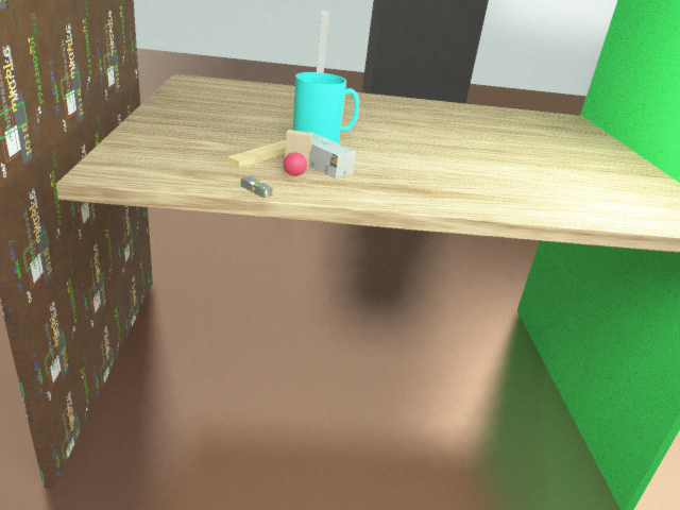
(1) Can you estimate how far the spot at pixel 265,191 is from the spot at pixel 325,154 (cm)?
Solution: ~16.3 centimeters.
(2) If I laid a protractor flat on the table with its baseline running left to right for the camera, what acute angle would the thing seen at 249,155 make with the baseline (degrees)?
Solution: ~54°.
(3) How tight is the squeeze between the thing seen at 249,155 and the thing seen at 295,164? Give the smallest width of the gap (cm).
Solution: ~6.4 centimeters.
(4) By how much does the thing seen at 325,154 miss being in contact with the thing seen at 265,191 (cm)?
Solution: ~14.2 centimeters.
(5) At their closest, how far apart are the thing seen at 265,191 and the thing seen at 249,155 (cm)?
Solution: ~7.2 centimeters.
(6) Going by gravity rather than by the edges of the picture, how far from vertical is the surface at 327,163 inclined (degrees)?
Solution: ~0°.
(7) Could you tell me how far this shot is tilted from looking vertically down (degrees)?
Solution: ~61°.
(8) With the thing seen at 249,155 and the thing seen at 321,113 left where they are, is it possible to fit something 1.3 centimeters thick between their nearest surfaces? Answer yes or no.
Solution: Yes.
